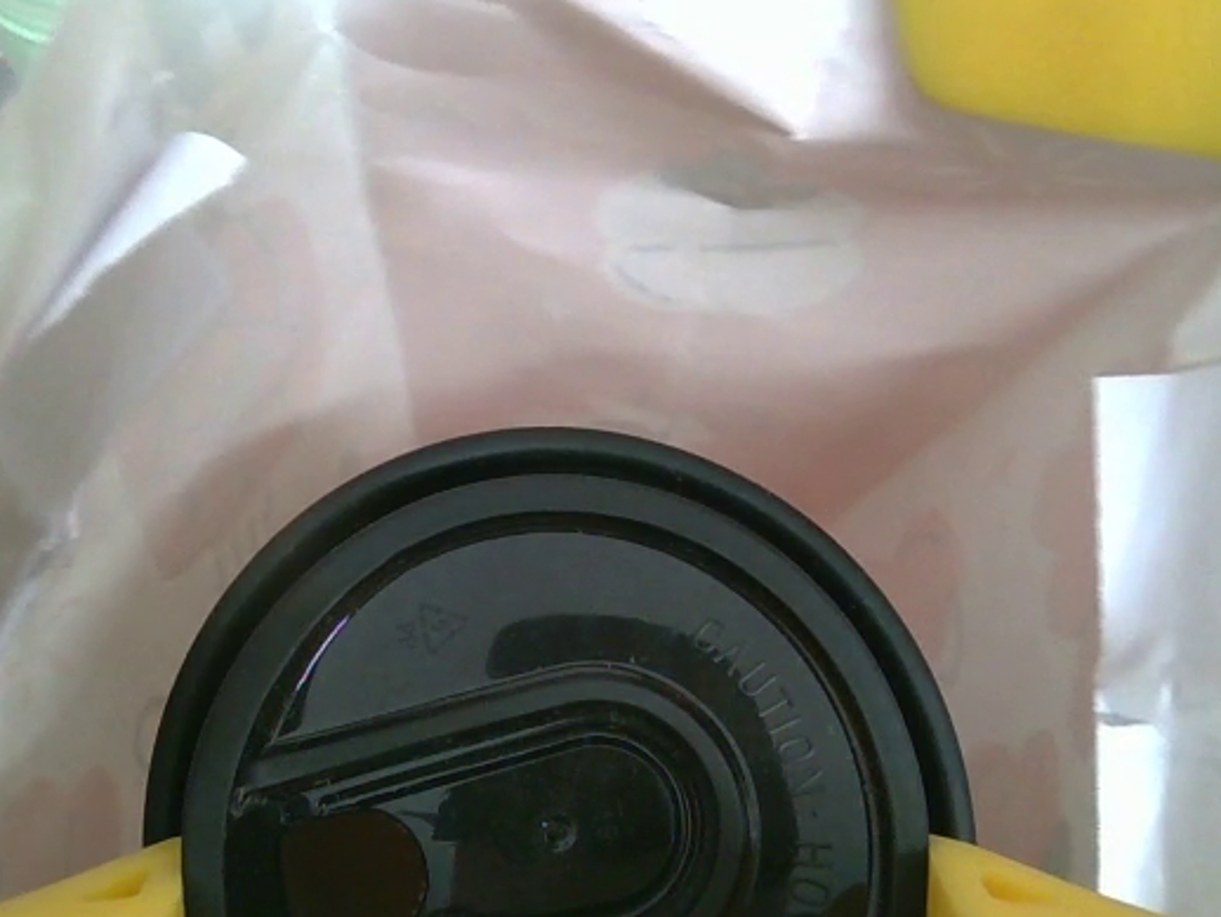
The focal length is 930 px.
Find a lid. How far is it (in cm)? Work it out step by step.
Location: (555, 774)
Edge pixels: (151, 775), (960, 769)
Size in pixels = √((960 − 151)² + (775 − 769)²) = 809 px
True size ≈ 8.0 cm
Depth = focal length × true size ÷ size in pixels = 930 × 8.0 ÷ 809 = 9.2 cm
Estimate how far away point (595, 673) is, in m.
0.092
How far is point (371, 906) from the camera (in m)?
0.086
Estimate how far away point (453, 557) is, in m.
0.094
